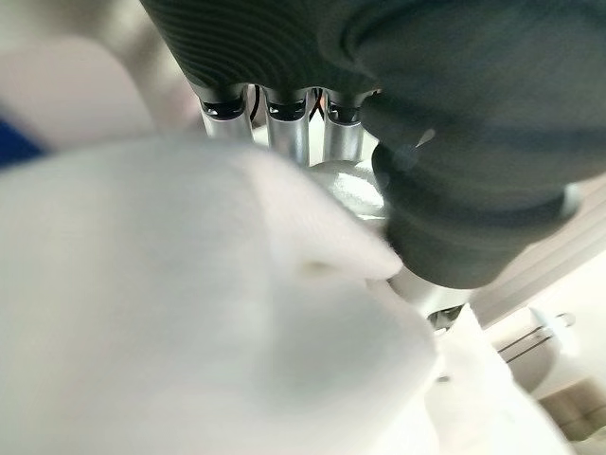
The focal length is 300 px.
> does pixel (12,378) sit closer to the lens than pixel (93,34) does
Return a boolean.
true
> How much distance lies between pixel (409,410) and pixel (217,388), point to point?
About 2 inches apart.
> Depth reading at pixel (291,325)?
Roughly 3 inches.
